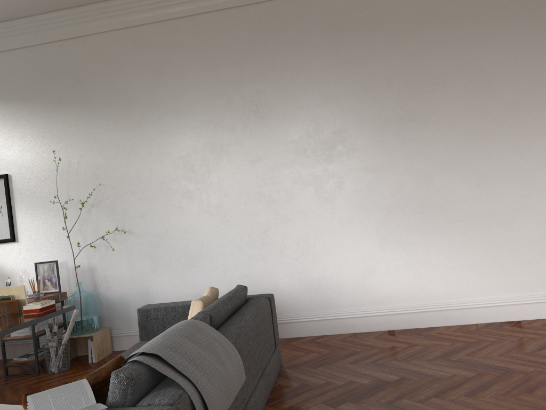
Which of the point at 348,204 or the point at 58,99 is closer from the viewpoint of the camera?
the point at 348,204

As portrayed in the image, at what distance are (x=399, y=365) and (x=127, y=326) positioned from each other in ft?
10.3

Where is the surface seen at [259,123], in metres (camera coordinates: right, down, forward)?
(-0.15, -1.00, 5.17)

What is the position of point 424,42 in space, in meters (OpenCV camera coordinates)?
(1.57, -1.78, 4.89)

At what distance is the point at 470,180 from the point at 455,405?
2.56m

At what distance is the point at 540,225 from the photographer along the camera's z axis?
15.5 feet

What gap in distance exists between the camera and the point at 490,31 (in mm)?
4782

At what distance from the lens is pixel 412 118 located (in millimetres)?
4914

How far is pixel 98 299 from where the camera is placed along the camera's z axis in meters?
5.50

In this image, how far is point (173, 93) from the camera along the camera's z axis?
17.4 feet

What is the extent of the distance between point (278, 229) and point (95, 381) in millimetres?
3261

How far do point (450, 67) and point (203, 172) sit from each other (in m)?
2.83

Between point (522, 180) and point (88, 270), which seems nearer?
point (522, 180)

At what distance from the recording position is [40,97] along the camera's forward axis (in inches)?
220

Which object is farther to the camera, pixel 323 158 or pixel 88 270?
pixel 88 270

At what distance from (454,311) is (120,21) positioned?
4.84m

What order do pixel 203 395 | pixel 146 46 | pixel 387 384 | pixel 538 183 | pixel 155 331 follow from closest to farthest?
pixel 203 395, pixel 387 384, pixel 155 331, pixel 538 183, pixel 146 46

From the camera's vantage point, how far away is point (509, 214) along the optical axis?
4.78 metres

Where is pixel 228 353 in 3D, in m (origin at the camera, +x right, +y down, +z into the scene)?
(-0.24, 0.76, 2.58)

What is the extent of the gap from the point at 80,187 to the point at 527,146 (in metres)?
4.88

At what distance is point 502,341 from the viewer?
13.6ft

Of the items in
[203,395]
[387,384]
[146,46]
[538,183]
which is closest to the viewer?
[203,395]

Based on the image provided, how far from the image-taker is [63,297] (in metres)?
5.33
